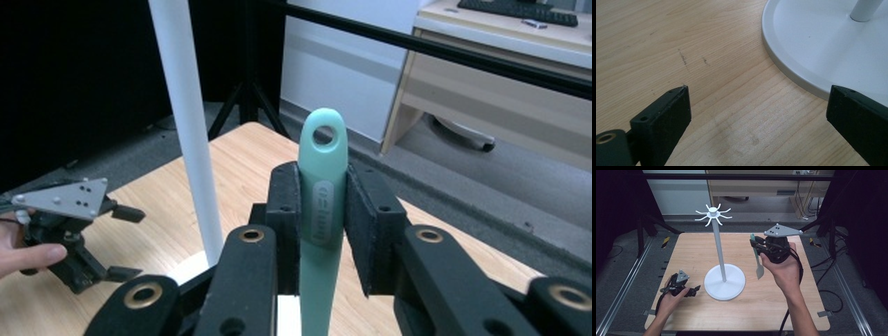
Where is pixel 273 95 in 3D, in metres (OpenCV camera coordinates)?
(-0.119, -0.399, 1.663)

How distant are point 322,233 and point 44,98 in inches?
57.33

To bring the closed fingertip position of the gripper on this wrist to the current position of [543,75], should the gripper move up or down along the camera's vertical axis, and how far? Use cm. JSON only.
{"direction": "up", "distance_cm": 26.3}

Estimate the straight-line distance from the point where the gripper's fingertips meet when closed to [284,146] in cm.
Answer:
57.6

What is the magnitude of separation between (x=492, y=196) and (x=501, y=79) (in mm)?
587

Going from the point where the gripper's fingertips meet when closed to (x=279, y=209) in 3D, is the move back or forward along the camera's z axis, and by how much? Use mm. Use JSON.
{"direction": "back", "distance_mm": 35}

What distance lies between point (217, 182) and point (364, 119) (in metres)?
1.223

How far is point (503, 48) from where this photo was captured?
1.112m

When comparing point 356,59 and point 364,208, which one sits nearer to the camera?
point 364,208

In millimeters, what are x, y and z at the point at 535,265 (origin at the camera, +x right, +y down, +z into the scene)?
(974, 389, 1215)

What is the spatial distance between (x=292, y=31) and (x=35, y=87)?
1.186 metres

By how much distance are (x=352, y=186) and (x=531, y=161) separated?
209.5 cm

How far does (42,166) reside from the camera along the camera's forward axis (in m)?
1.278

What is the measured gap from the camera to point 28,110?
113.6cm

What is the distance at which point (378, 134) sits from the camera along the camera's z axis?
1.631 metres

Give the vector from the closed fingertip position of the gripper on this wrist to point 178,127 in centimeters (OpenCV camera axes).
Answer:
(-8.5, -3.5, 8.4)

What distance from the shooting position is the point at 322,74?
1.673 m

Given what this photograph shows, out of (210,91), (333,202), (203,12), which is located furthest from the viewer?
(210,91)

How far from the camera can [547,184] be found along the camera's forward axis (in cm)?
156.7

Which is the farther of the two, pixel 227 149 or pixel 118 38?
pixel 118 38

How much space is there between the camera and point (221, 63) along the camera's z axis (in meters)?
1.738

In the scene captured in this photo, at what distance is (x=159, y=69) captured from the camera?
1.482 meters

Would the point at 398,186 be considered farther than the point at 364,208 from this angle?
Yes

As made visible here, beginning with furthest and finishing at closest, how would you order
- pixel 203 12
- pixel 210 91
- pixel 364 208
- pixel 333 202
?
pixel 210 91, pixel 203 12, pixel 333 202, pixel 364 208

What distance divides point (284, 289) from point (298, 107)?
74.06 inches

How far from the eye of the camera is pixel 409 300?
0.230ft

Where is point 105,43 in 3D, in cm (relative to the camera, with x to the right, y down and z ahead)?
(-77.6, -51.1, 123.2)
